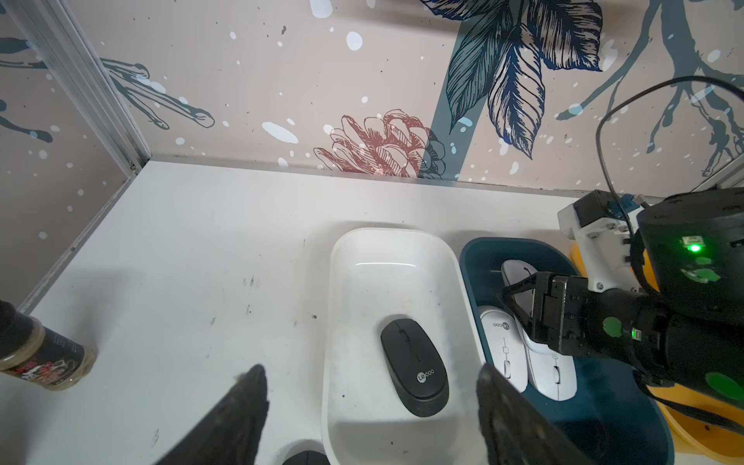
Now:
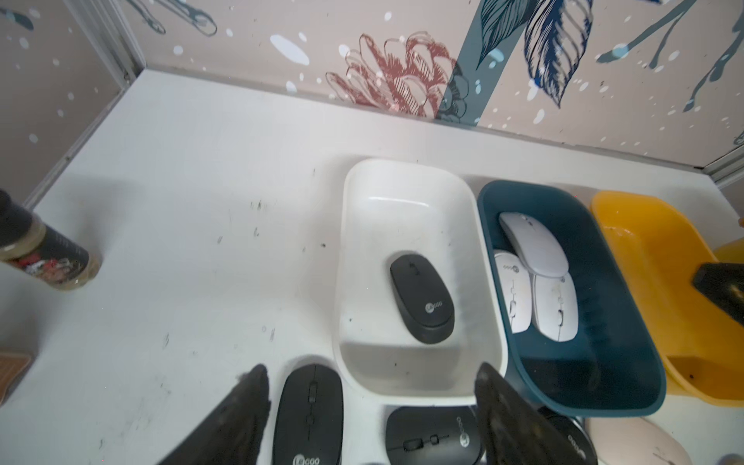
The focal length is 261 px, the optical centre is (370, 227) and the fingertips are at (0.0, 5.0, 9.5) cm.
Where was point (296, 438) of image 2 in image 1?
out of view
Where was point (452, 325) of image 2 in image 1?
[446, 393]
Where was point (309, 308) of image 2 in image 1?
[300, 386]
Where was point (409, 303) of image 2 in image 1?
[401, 374]
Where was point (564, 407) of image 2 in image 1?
out of view
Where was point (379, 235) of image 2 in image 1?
[369, 301]
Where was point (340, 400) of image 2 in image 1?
out of view
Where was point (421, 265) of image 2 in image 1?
[411, 330]
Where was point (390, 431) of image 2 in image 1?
out of view
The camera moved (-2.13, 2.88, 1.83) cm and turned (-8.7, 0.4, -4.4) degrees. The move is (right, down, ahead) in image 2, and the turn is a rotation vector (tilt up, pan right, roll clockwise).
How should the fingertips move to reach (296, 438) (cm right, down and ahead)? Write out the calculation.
Match in image 1: out of view, so can't triangulate
Depth ~ 21.5 cm
Right of the camera ~ -6.1 cm
Down from the camera ~ 16.3 cm
Offset = (right, down, depth) - fingertips = (-6.1, 16.3, 21.5) - (0.0, 5.0, 9.5) = (-6.1, 11.3, 12.0) cm
Between the fingers? no
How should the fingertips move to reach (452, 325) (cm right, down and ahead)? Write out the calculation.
Match in image 1: (446, 393)
Lens distortion: small
With the camera's turn undone = (446, 393) rotated by (8.7, -0.4, 4.4) degrees = (428, 346)
Disparity in x = 428 - 452 = -24 px
Pixels from centre = 428 - 370 = 58 px
Depth = (focal length * move right - pixels from centre * move ahead) / disparity = (261 * (-2.13) - 58 * 1.83) / (-24) = (-555.93 - 106.14) / (-24) = -662.07 / (-24) = 27.6 cm
Right of the camera ~ 8.7 cm
Down from the camera ~ 9.7 cm
Offset = (right, down, depth) - fingertips = (8.7, 9.7, 27.6) - (0.0, 5.0, 9.5) = (8.7, 4.7, 18.1) cm
Between the fingers? no
